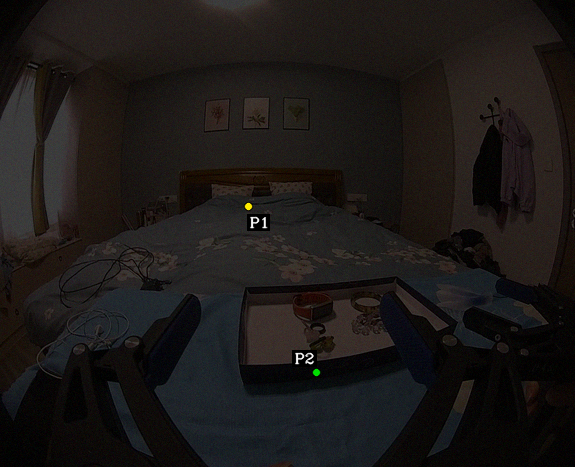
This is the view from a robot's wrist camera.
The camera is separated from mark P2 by 20 cm.
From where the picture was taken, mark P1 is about 195 cm away.
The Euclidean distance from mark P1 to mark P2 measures 183 cm.
